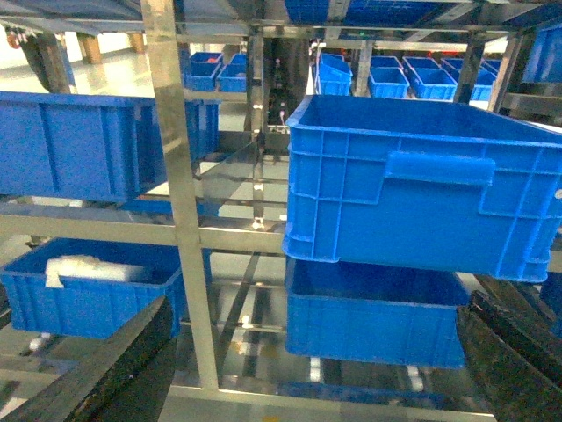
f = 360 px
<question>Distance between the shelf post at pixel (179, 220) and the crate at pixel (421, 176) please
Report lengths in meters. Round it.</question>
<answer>0.36</answer>
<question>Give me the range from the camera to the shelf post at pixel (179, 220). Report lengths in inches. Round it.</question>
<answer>22</answer>
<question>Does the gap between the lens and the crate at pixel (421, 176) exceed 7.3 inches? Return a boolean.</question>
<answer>true</answer>
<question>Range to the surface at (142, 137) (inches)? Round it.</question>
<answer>26</answer>
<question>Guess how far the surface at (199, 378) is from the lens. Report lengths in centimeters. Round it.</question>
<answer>78</answer>
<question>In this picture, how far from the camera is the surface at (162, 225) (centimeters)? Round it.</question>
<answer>57</answer>
